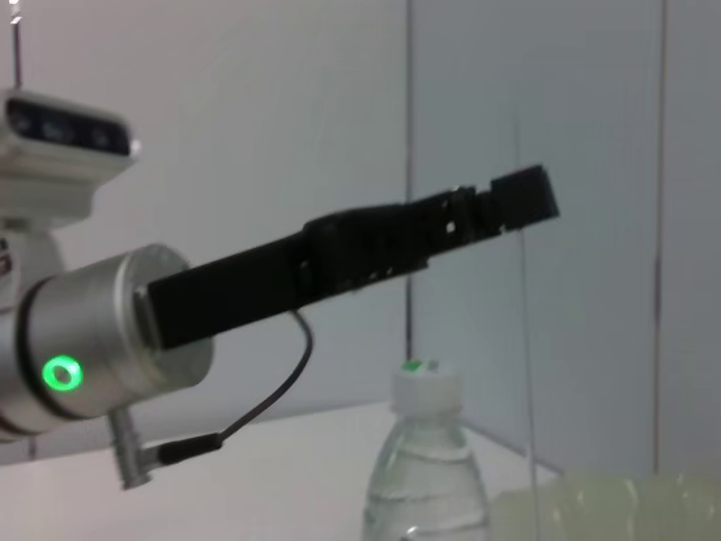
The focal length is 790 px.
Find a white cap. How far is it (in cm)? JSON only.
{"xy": [425, 387], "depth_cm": 35.0}
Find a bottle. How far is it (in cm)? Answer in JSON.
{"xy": [425, 488], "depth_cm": 35.0}
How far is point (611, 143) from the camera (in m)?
0.64
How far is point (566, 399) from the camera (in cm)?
70.4
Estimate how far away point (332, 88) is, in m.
0.90
